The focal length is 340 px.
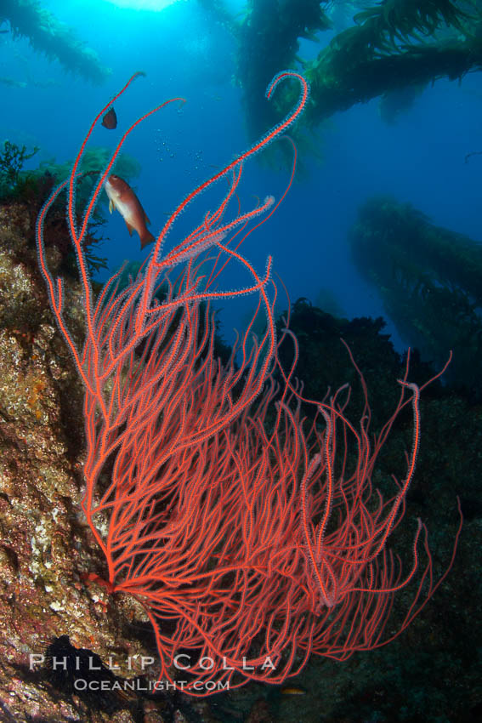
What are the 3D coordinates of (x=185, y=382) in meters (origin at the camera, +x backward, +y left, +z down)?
(-2.08, 0.34, 0.13)

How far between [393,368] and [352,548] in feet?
8.86

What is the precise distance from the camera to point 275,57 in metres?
12.6

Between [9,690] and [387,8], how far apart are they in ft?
40.2

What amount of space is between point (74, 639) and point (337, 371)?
357cm

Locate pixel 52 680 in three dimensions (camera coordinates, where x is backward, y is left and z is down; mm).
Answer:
(-1759, 988, 1666)

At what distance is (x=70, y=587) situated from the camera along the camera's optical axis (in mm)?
1789

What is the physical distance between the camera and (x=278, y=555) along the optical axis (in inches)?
80.3

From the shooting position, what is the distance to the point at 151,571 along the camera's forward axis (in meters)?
1.96

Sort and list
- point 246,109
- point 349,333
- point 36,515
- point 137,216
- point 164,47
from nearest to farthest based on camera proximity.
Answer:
1. point 36,515
2. point 137,216
3. point 349,333
4. point 246,109
5. point 164,47

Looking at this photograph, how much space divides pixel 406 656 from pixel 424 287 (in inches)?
363

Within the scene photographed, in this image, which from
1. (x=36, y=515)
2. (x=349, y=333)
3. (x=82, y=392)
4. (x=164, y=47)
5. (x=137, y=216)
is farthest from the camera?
(x=164, y=47)

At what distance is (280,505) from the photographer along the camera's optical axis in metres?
2.05

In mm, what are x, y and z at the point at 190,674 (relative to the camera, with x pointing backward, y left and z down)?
(-2451, 366, 2279)

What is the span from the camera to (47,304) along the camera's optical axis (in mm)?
2082

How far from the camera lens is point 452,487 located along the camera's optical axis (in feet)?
9.98

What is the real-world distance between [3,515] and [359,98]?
1362 centimetres

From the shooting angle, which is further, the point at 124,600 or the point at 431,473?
the point at 431,473

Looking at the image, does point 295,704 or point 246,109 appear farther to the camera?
point 246,109

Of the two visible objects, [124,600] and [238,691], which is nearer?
[124,600]

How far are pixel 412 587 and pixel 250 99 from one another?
18183 millimetres

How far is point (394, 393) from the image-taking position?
12.7 ft

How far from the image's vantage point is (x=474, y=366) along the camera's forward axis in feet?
25.0
